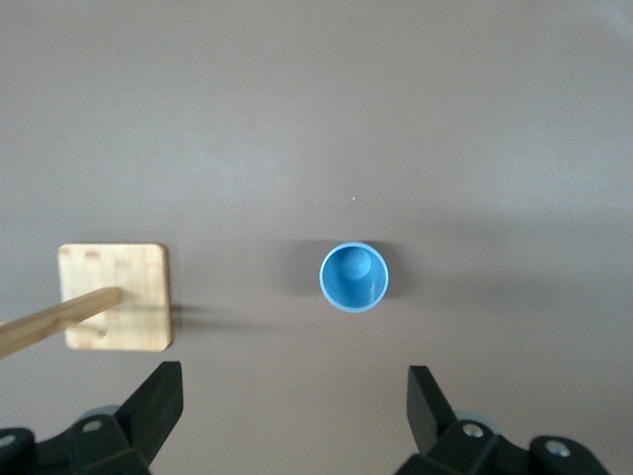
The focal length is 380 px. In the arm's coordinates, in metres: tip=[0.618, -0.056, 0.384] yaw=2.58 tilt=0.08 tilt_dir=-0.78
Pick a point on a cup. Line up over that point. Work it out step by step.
Cup: pixel (354, 272)
Going straight down, the gripper lands at: (332, 269)
Error right in the image ≈ 0.029 m
Error up in the image ≈ -0.009 m
Image right, in the arm's axes = (cos(yaw), sin(yaw)) = (cos(2.58), sin(2.58)) = (-0.846, 0.533)
Image up, in the arm's axes = (-sin(yaw), cos(yaw)) = (-0.533, -0.846)
Move = error right × image right + error up × image up = 0.029 × (-0.846, 0.533) + (-0.009) × (-0.533, -0.846) = (-0.020, 0.023) m
New position = tip + move = (0.618, -0.056) + (-0.020, 0.023) = (0.598, -0.033) m
Distance to move = √((-0.020)² + 0.023²) = 0.030 m
Lined up before moving (within 0.02 m)? 0.030 ≥ 0.02, so no
